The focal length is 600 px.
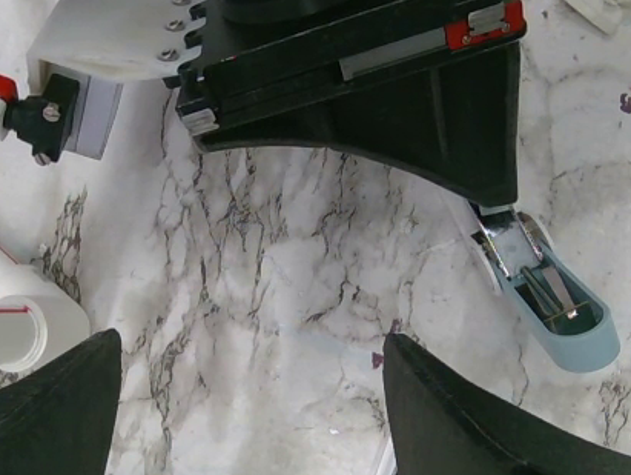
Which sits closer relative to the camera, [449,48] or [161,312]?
[449,48]

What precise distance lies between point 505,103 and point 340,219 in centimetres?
10.5

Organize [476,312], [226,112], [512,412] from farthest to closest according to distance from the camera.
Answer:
[476,312]
[226,112]
[512,412]

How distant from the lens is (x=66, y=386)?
0.348 feet

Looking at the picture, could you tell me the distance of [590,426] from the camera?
0.26 metres

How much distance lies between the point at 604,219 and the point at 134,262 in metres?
0.22

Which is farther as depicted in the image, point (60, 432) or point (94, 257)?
point (94, 257)

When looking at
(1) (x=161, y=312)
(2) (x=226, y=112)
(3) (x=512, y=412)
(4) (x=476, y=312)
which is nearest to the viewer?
(3) (x=512, y=412)

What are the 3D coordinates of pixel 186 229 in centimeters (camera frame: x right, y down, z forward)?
(-6.4, -0.4, 29.3)

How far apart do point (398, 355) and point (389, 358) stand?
1.1 centimetres

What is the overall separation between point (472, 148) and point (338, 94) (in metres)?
0.06

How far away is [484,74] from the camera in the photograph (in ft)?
0.61

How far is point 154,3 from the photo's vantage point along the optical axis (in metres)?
0.20

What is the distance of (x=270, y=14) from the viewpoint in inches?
6.51

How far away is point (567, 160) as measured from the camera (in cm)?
26.8

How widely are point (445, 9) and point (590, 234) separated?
5.77 inches

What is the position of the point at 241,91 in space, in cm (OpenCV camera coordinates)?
(-2.1, -4.1, 17.0)

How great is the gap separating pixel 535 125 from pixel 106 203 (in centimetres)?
20.7

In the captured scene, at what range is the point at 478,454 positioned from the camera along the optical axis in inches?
3.18

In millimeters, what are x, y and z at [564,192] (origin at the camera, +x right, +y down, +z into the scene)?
(107, -19, 266)

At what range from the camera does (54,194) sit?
30.8cm

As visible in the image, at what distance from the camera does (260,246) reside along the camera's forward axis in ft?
0.94

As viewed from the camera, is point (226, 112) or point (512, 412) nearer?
point (512, 412)
